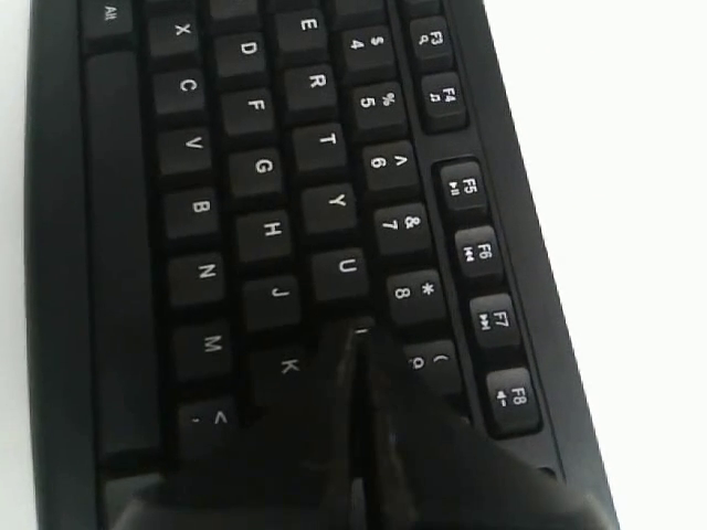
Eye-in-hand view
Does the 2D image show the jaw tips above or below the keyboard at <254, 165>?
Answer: below
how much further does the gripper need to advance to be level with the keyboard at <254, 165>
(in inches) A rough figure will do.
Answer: 2 inches
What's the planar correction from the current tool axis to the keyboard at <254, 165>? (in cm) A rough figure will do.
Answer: left by 3 centimeters / up by 4 centimeters
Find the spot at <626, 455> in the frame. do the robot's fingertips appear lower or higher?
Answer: higher
